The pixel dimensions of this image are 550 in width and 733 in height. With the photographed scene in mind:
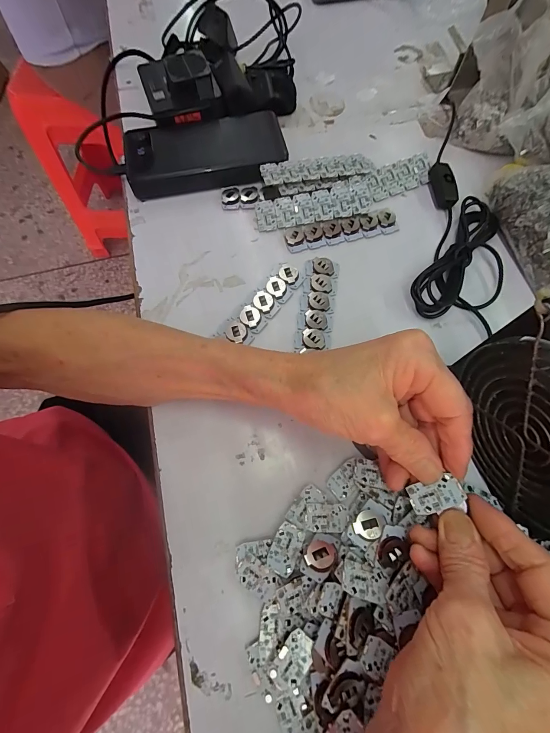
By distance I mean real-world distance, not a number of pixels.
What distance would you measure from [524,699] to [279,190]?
36.1 centimetres

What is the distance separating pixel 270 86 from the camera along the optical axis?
36.4cm

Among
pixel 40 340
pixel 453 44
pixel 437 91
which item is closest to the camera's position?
pixel 40 340

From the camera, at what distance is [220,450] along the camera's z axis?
242 millimetres

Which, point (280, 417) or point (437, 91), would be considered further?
point (437, 91)

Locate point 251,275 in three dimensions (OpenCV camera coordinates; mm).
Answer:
(-21, -81, 297)

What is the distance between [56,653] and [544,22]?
23.44 inches

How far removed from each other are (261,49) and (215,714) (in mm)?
621

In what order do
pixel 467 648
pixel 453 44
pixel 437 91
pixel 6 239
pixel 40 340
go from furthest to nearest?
pixel 6 239, pixel 453 44, pixel 437 91, pixel 40 340, pixel 467 648

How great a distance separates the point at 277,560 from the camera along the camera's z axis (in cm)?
20.6

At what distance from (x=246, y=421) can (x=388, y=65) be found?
1.625 ft

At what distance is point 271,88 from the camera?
1.196 feet

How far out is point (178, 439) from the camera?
244 millimetres

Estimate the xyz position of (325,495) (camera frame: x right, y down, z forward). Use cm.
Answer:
(3.5, 9.0, 22.5)

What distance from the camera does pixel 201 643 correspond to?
0.20 m

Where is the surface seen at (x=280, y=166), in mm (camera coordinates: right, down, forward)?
(5, -189, 319)

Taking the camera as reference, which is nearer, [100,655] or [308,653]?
[308,653]

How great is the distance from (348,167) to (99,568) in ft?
1.40

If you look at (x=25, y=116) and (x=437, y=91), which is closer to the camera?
(x=437, y=91)

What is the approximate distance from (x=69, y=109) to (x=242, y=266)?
3.003 feet

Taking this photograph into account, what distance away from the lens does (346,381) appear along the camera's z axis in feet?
0.57

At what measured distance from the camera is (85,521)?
28.3 centimetres

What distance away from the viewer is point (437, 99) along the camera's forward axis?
15.35 inches
